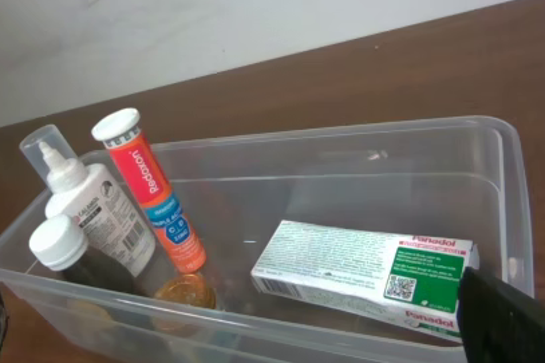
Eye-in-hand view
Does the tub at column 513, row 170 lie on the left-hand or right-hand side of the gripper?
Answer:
Right.
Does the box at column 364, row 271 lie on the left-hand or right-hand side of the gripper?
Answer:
Right.
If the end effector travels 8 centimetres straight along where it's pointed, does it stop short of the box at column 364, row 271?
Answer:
Yes.
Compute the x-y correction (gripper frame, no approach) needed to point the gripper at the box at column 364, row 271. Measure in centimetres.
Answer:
8.6 centimetres right and 9.9 centimetres down.
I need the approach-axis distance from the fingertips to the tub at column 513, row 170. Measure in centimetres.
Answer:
About 8.9 centimetres.
